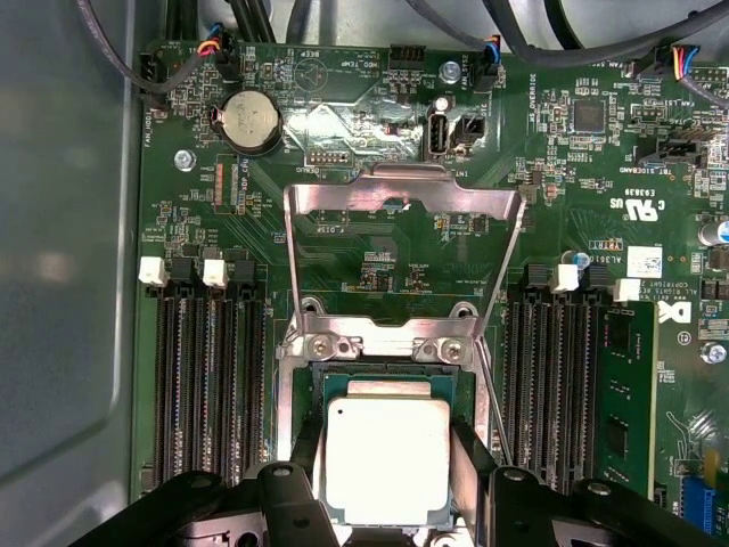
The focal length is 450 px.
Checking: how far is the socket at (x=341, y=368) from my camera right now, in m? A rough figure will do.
0.16m
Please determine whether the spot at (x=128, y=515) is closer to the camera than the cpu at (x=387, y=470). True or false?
True
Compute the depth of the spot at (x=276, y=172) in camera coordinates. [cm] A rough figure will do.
16cm
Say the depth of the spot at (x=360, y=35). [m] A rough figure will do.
0.18m
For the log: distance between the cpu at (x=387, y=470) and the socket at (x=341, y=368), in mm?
38mm
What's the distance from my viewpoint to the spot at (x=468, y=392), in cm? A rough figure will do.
16cm
